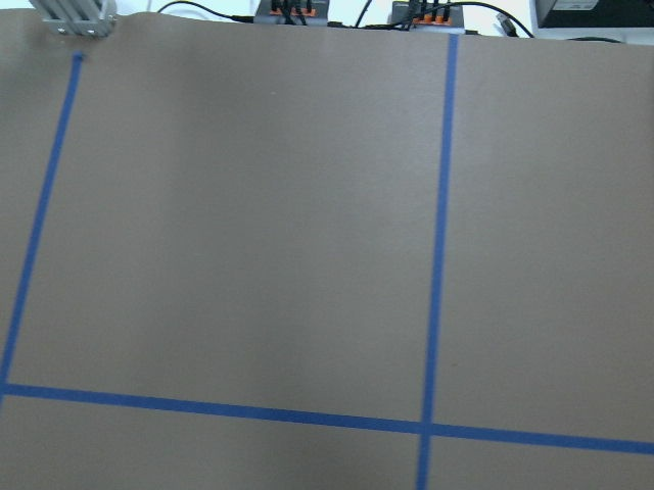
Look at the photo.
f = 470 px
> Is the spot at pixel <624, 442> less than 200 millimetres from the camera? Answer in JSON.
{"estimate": false}
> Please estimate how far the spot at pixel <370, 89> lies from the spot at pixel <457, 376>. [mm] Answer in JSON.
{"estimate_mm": 298}
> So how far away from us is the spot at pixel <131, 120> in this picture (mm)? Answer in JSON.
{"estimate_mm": 490}
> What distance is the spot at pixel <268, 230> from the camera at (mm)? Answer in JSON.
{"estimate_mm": 462}
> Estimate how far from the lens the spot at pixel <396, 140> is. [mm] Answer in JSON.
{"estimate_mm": 479}
